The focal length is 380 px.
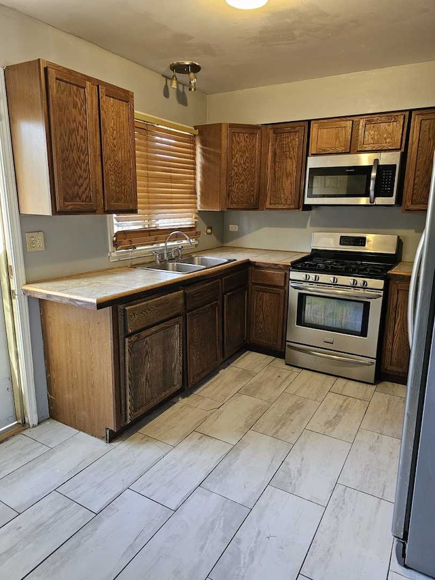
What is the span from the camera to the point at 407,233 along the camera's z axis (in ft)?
11.0

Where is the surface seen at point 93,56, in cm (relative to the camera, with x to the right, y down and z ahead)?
(-84, -157, 257)

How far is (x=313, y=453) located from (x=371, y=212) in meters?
2.24

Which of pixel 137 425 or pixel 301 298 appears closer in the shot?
pixel 137 425

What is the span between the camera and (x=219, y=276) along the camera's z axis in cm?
310

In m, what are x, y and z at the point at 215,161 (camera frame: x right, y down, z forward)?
(-0.02, -1.21, 3.58)

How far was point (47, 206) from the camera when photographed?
209 cm

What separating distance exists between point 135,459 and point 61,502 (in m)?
0.43

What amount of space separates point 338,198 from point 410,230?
695 mm

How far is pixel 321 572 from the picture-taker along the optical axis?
4.94 ft

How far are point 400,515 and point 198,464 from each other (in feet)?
3.35

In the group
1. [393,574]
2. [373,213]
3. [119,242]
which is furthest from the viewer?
[373,213]

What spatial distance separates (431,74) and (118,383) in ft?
10.5

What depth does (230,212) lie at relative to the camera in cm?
423

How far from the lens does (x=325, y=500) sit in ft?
6.15

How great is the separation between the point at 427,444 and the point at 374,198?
2.21 metres

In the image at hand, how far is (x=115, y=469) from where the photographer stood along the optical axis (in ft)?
6.77

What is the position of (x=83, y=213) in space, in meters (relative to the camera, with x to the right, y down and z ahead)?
(-0.79, -0.45, 2.25)

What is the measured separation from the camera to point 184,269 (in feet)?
10.7

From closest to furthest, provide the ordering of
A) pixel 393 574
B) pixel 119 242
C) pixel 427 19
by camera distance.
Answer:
pixel 393 574 → pixel 427 19 → pixel 119 242

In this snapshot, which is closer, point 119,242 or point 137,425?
point 137,425

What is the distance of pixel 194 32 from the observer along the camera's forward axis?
2.38 metres

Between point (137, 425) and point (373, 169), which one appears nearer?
point (137, 425)
